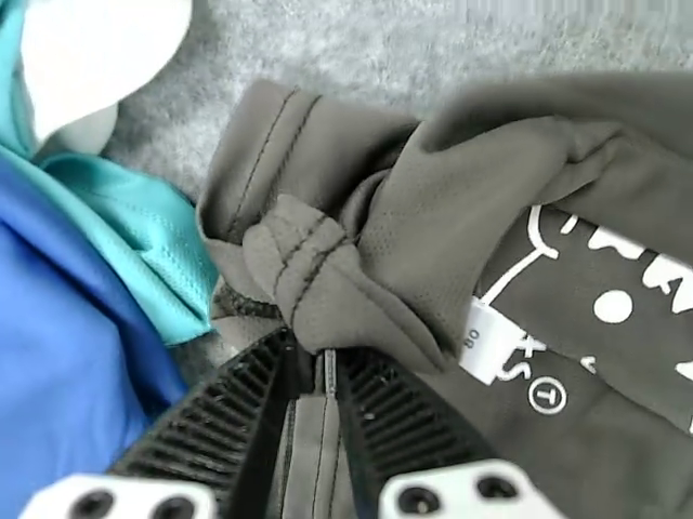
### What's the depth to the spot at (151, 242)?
0.140m.

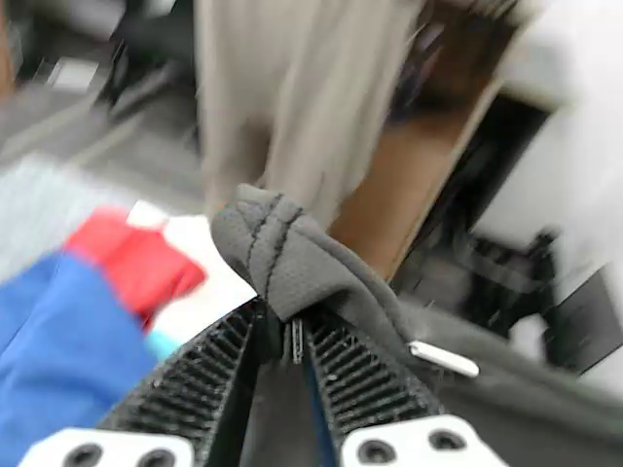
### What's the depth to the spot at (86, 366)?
0.428m.

